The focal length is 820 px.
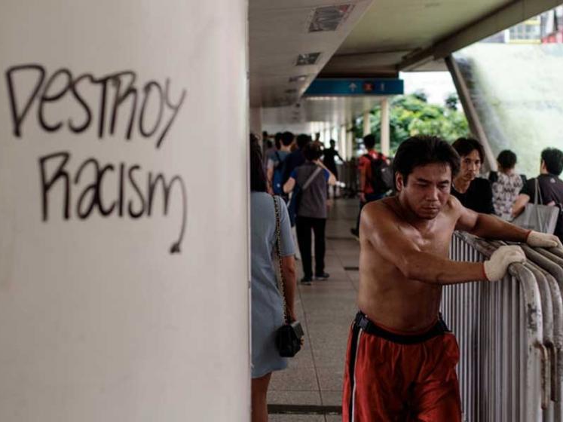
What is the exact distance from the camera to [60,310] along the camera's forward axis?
5.44ft

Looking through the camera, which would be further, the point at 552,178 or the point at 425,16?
the point at 425,16

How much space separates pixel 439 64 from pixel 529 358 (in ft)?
87.2

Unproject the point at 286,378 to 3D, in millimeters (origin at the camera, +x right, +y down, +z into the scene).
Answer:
(42, 1322, 6477)

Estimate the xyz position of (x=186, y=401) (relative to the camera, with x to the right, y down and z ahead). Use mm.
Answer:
(-217, 435, 1877)

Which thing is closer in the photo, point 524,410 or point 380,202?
point 524,410

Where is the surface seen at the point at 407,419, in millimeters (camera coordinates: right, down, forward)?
(584, 967, 3816)

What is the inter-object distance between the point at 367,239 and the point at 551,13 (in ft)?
54.4

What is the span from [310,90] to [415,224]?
2102 centimetres

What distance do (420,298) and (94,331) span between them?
7.43 feet

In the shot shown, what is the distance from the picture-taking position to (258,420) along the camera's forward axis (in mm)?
4210

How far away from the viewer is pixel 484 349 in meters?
3.64

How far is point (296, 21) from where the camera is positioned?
377 inches

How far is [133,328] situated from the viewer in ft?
5.72

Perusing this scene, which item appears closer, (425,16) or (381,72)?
(425,16)

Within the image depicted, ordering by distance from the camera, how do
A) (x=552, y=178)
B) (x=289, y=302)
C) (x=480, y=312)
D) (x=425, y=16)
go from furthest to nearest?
(x=425, y=16), (x=552, y=178), (x=289, y=302), (x=480, y=312)

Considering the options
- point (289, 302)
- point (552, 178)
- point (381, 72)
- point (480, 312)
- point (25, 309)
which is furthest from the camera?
point (381, 72)

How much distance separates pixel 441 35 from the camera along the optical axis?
2282cm

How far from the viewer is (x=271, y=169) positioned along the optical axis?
14.2m

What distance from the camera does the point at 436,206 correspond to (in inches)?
142

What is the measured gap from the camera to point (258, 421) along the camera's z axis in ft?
13.8

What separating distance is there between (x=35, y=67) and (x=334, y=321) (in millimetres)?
7045

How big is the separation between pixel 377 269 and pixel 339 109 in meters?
35.2
